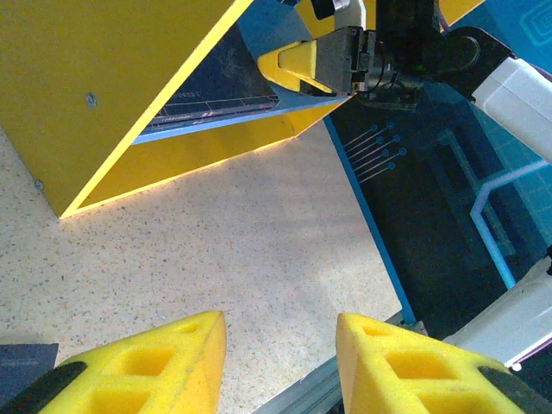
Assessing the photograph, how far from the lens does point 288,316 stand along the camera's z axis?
1.581ft

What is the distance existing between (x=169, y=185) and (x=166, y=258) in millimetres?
97

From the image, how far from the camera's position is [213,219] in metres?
0.459

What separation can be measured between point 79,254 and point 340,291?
16.87 inches

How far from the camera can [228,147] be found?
0.530 metres

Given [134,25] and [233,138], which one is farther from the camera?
[233,138]

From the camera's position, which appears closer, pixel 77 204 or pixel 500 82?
pixel 77 204

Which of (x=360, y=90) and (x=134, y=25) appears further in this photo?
(x=360, y=90)

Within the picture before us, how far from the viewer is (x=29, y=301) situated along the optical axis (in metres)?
0.275

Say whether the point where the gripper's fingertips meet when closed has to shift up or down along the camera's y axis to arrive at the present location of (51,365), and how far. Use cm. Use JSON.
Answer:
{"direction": "down", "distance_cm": 8.4}

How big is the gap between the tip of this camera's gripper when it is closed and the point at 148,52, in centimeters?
17.7

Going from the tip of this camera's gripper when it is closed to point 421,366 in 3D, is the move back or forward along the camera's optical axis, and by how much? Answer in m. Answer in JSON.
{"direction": "back", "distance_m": 0.024}

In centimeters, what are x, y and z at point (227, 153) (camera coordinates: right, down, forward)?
(-7.6, -8.2, 52.2)

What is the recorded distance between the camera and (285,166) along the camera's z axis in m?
0.645

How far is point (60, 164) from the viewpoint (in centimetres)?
28.3

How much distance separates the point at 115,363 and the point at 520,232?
79.0cm

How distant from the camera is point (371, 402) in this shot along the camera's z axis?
0.199 ft

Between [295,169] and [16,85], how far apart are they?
1.535 feet

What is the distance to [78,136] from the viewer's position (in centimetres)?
25.7

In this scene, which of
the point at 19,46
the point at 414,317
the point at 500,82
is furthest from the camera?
the point at 414,317

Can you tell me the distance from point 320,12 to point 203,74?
172 mm

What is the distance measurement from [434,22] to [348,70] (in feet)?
0.422

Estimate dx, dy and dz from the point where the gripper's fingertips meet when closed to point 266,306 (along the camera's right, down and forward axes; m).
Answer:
(-0.014, 0.103, 0.367)

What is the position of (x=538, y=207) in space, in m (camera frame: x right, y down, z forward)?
(0.508, 0.002, 0.642)

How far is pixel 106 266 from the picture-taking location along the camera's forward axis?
1.086 feet

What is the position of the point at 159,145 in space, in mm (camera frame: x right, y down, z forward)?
(-150, -79, 430)

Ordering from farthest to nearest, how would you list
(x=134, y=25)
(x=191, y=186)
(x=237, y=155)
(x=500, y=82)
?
(x=237, y=155) > (x=191, y=186) > (x=500, y=82) > (x=134, y=25)
